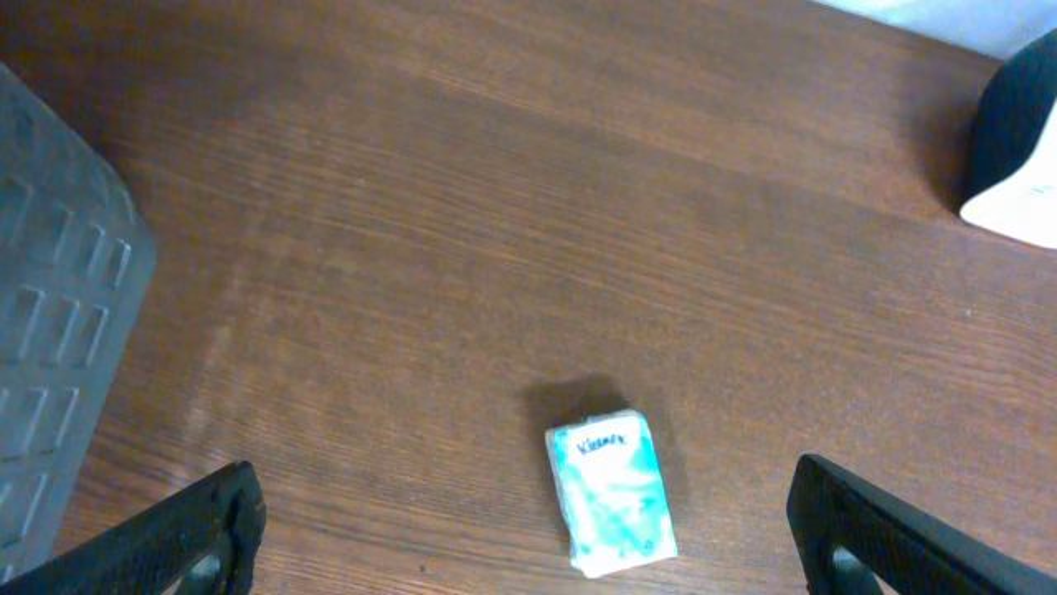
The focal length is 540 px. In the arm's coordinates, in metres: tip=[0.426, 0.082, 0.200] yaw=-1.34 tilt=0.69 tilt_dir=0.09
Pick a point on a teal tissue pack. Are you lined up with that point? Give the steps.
Teal tissue pack: pixel (600, 448)
Going straight down, the gripper lands at: (485, 442)
Offset right in the image ≈ 0.058 m
Offset up in the image ≈ -0.001 m
Image right, in the arm's axes = (cos(yaw), sin(yaw)) = (cos(-1.34), sin(-1.34)) = (0.229, -0.973)
Image up, in the arm's axes = (-sin(yaw), cos(yaw)) = (0.973, 0.229)
Move = offset right × image right + offset up × image up = 0.058 × (0.229, -0.973) + (-0.001) × (0.973, 0.229) = (0.012, -0.057) m
Target = tip + move = (0.426, 0.082) + (0.012, -0.057) = (0.438, 0.025) m
Length of the move = √(0.012² + (-0.057)²) = 0.058 m
Lined up (within 0.02 m)? 0.058 ≥ 0.02, so no
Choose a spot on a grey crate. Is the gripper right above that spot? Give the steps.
Grey crate: pixel (75, 237)
Going straight down, the gripper lands at: (485, 442)
Offset right in the image ≈ -0.170 m
Offset up in the image ≈ 0.082 m
Image right, in the arm's axes = (cos(yaw), sin(yaw)) = (cos(-1.34), sin(-1.34)) = (0.229, -0.973)
Image up, in the arm's axes = (-sin(yaw), cos(yaw)) = (0.973, 0.229)
Move = offset right × image right + offset up × image up = -0.170 × (0.229, -0.973) + 0.082 × (0.973, 0.229) = (0.041, 0.184) m
Target = tip + move = (0.426, 0.082) + (0.041, 0.184) = (0.467, 0.266) m
Length of the move = √(0.041² + 0.184²) = 0.189 m
Lined up (within 0.02 m)? 0.189 ≥ 0.02, so no
